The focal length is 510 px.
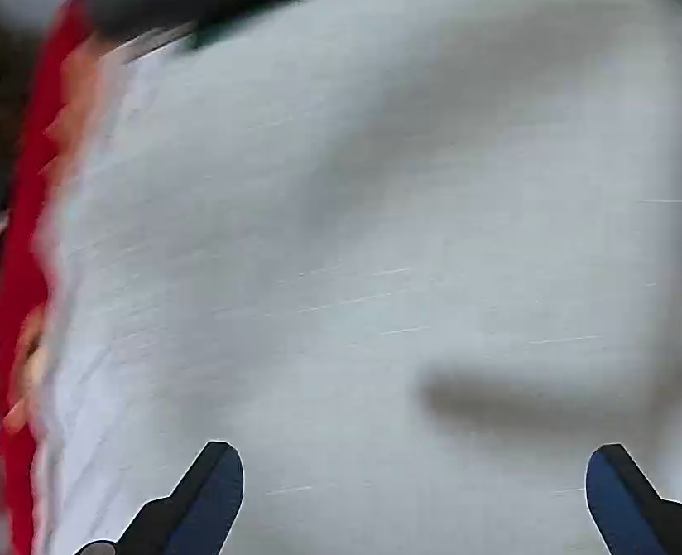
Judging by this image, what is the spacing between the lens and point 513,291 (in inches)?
8.69

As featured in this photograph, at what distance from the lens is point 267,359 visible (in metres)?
0.299

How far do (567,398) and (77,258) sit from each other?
488mm

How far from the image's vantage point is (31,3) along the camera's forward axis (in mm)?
1322

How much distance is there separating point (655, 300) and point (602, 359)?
1.37 inches

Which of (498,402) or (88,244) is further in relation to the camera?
(88,244)

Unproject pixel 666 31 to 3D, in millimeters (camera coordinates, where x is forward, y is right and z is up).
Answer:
(183, 147, 121)

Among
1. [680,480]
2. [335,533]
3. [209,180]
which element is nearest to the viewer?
[680,480]

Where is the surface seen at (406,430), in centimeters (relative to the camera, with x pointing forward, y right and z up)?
(24.4, 3.2, -7.6)

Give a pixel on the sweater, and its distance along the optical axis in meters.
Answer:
[385,247], 0.258 meters

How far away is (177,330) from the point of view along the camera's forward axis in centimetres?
37.1

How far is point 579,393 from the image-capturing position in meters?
0.199

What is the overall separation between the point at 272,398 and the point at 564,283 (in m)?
0.176

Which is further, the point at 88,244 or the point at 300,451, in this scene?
the point at 88,244

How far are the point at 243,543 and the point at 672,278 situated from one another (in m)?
0.295

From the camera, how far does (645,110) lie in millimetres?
189

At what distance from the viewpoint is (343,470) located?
0.858ft

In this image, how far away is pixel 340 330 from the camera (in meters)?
0.268
